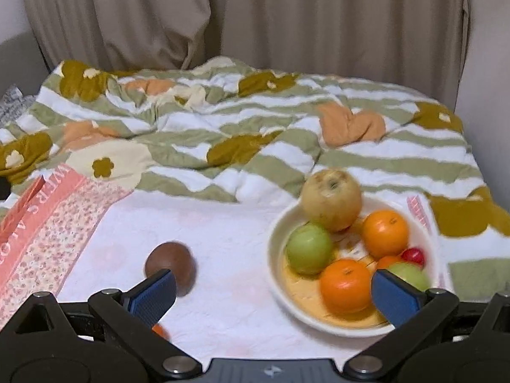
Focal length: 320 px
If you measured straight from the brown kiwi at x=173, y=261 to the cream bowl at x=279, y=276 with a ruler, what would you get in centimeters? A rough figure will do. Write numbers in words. eleven centimetres
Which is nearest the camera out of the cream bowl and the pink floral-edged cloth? the cream bowl
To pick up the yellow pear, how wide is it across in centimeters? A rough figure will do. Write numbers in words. seven centimetres
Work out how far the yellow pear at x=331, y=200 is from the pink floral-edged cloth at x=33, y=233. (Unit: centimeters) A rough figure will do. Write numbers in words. forty-five centimetres
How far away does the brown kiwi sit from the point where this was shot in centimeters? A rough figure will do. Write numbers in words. thirty-two centimetres
